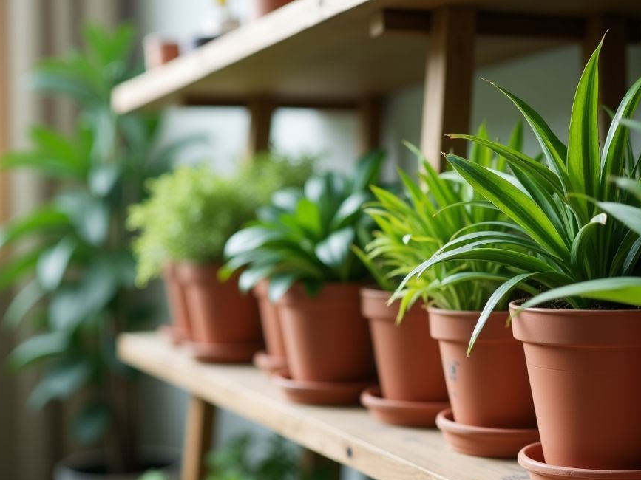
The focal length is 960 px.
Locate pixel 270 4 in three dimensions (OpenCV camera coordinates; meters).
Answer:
(-0.07, -0.35, 1.43)

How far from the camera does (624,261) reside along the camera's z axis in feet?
2.60

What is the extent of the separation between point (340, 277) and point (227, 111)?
1454mm

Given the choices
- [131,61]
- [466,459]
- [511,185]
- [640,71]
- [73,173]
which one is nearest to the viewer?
[511,185]

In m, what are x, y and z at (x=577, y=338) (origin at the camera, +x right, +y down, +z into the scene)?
(0.20, 0.08, 0.74)

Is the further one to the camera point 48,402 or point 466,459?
point 48,402

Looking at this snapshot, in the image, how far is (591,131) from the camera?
0.78 m

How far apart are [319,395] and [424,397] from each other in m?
0.20

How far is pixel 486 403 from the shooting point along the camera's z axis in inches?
36.5

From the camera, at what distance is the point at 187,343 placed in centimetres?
178

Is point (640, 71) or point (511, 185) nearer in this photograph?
point (511, 185)

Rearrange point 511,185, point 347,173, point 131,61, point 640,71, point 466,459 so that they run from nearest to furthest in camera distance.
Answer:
point 511,185 < point 466,459 < point 640,71 < point 347,173 < point 131,61

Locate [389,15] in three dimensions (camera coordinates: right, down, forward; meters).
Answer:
(0.08, -0.25, 1.07)

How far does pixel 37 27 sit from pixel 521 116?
230cm

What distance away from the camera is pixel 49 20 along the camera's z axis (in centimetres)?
325

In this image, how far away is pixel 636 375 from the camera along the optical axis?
74cm

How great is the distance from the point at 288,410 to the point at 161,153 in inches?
67.4

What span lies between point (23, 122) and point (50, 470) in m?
1.14

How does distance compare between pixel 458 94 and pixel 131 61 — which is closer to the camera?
pixel 458 94

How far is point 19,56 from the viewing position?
3189 mm

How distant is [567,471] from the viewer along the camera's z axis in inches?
29.8

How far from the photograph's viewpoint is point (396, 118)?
173 cm

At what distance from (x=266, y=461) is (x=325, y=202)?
22.8 inches
